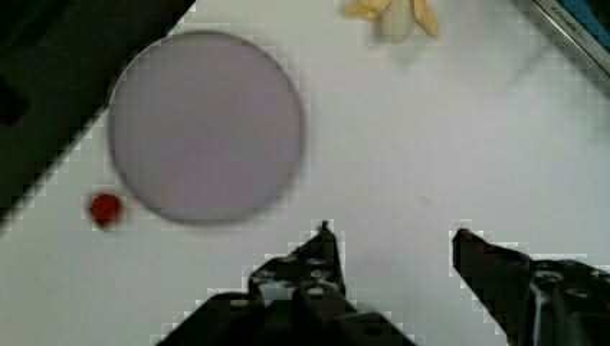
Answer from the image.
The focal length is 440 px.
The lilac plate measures 0.21 meters across.
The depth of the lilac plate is 0.48 meters.
